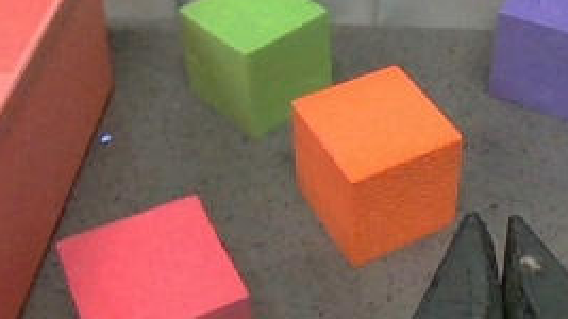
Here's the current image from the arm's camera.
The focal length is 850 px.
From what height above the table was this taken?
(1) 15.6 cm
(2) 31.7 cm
2

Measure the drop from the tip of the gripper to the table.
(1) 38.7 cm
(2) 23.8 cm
2

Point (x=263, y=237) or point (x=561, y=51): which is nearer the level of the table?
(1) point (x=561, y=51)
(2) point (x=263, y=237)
2

